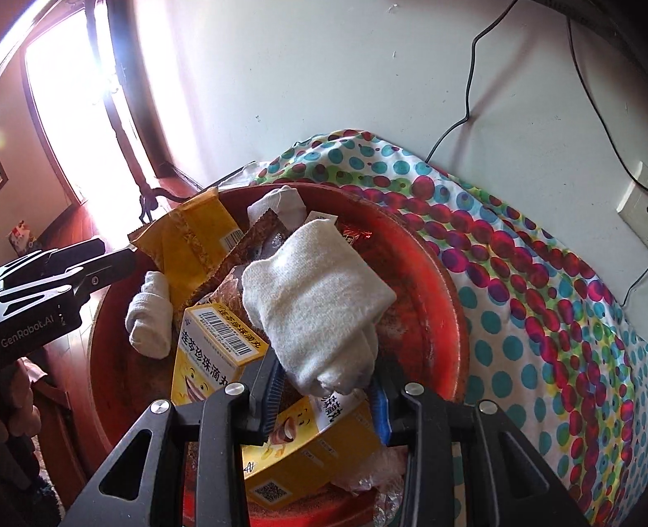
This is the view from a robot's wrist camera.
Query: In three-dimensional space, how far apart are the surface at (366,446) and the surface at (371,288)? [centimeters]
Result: Around 8.1 centimeters.
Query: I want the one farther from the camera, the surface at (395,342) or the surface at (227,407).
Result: The surface at (395,342).
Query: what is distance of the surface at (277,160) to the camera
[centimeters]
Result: Around 41.4 centimeters.
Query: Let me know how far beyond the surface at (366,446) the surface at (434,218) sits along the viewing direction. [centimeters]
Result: Around 19.1 centimeters.
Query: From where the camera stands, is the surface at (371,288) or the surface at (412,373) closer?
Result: The surface at (371,288).
